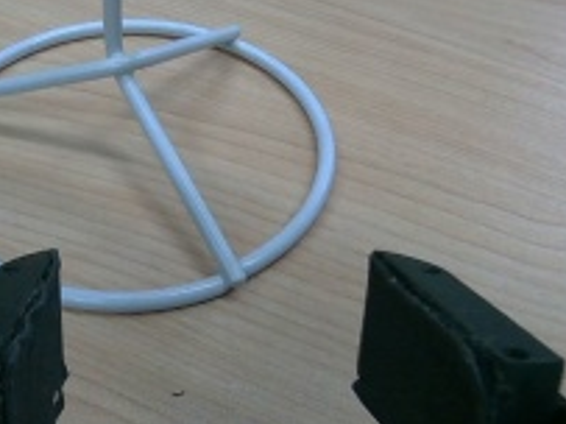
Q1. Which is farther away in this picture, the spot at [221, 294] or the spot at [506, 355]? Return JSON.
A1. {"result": "spot at [221, 294]"}

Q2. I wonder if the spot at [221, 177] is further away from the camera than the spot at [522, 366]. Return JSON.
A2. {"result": true}

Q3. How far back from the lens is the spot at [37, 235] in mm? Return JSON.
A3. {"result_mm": 171}

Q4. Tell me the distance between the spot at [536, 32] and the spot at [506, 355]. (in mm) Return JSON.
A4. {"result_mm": 237}

